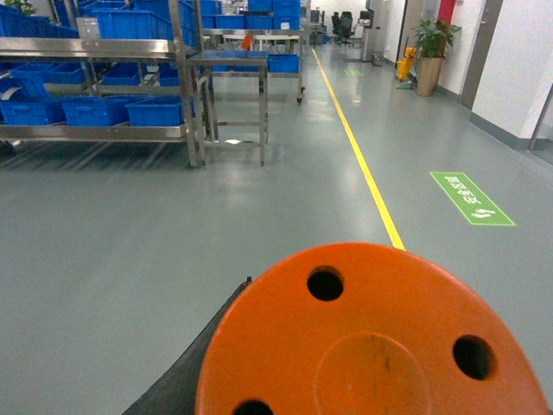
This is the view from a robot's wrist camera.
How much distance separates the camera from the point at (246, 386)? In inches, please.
2.7
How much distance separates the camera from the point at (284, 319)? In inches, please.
3.0
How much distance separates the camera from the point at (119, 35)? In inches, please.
83.6
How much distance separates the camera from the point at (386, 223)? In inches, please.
81.3
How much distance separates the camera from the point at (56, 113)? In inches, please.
100.6
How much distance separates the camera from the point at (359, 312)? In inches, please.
3.0
